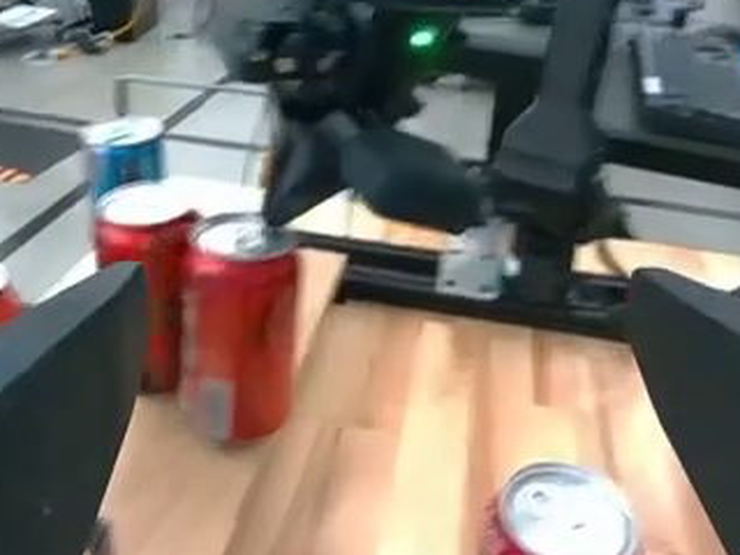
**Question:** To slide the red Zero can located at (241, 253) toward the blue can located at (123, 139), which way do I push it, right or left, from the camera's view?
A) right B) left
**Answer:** B

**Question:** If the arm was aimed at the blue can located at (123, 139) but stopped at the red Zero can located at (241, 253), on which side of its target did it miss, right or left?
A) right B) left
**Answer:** A

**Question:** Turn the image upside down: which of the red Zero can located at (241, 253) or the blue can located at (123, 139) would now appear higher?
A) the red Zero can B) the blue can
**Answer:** A

